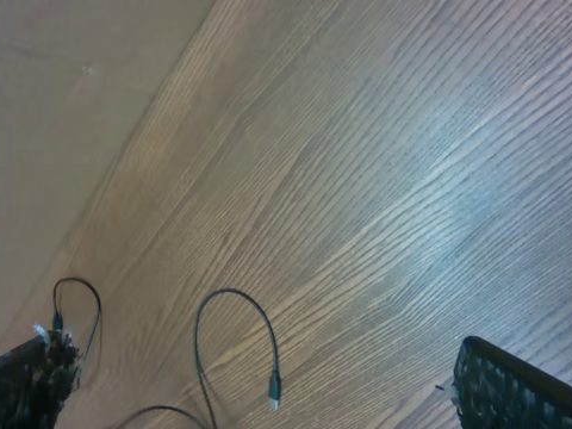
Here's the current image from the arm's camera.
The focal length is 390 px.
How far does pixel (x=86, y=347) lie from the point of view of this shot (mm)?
Depth: 704mm.
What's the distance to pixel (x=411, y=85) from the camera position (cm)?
Maybe 41.0cm.
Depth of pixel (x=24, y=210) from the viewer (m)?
Depth: 0.621m.
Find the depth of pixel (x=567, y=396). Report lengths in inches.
I'd estimate 2.6in.
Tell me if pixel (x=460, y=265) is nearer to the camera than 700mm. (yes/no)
yes
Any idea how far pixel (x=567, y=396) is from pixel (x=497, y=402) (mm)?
It comes to 17mm.
